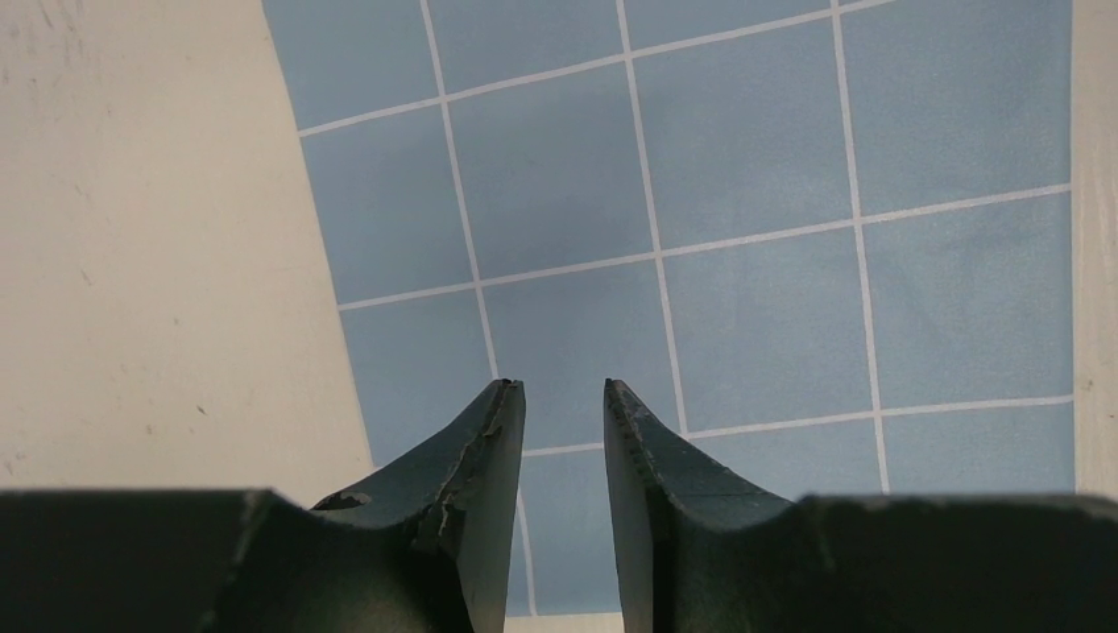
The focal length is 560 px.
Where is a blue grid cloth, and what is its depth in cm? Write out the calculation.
Location: (738, 173)
Endpoints: (339, 307), (1069, 301)
Apparent size = sqrt((1069 - 339)^2 + (307 - 301)^2) = 730 px
True size ≈ 32.3 cm
Distance = focal length * true size / apparent size = 560 * 32.3 / 730 = 24.8 cm
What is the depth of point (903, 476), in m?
0.243
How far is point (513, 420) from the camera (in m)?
0.119
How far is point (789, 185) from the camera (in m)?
0.236
